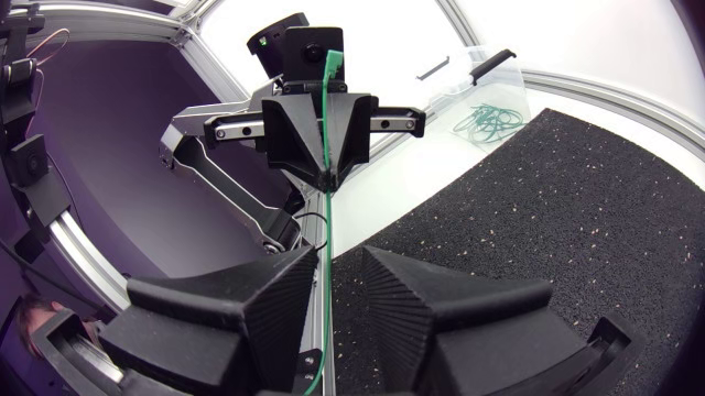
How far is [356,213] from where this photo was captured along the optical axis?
63.3 cm

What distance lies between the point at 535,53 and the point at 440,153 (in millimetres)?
402

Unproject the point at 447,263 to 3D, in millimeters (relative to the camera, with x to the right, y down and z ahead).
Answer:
(153, 113, 328)

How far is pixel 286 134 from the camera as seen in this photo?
158 mm

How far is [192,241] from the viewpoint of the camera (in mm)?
1297

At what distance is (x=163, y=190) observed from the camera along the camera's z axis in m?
1.245

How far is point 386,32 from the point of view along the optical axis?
664 mm

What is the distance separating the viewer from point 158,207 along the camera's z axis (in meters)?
1.173

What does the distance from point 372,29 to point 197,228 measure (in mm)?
1435

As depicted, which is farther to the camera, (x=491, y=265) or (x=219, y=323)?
(x=491, y=265)

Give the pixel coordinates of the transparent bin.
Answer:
[490, 81]

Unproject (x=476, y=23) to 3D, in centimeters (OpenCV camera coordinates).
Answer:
(42.4, -51.3, 58.5)

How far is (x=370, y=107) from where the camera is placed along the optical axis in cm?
15.8

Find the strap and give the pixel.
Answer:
(327, 224)

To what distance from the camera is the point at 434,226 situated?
404 mm

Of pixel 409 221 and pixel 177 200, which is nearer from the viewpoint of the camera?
pixel 409 221

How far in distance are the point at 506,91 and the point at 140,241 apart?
161.6cm

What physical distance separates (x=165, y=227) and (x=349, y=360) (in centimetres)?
135.7

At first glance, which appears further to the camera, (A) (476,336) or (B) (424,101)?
(B) (424,101)
